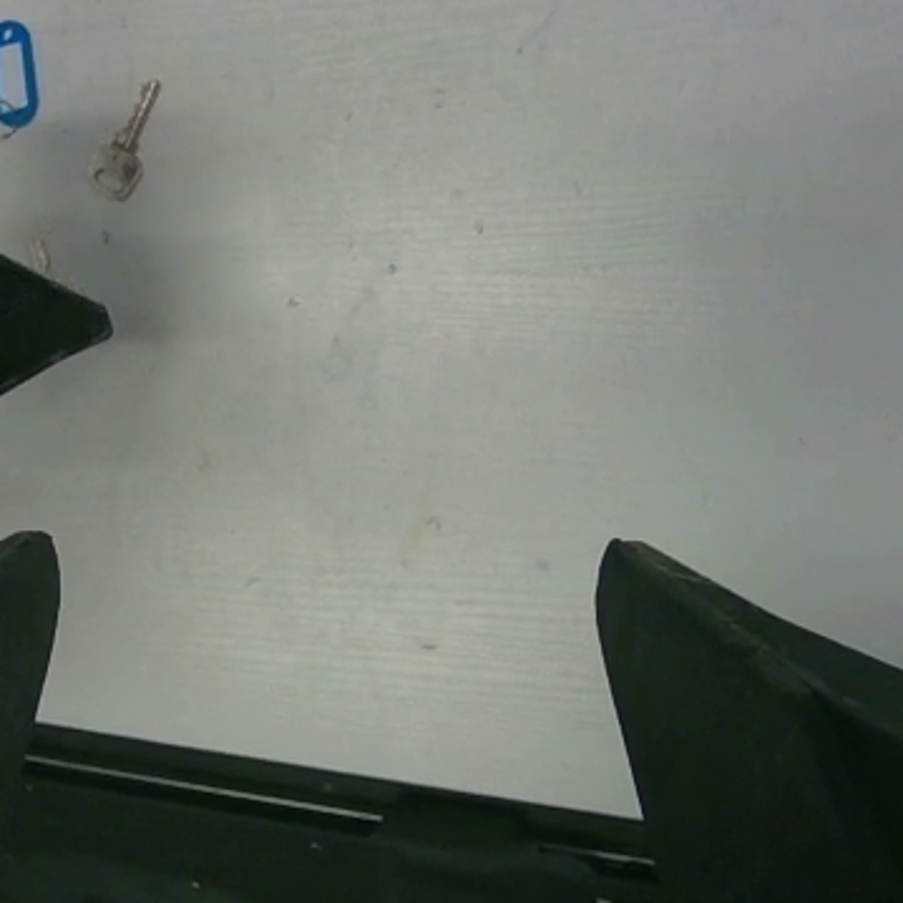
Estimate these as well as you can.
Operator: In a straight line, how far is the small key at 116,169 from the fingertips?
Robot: 32.7 cm
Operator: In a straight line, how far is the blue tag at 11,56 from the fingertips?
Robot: 38.3 cm
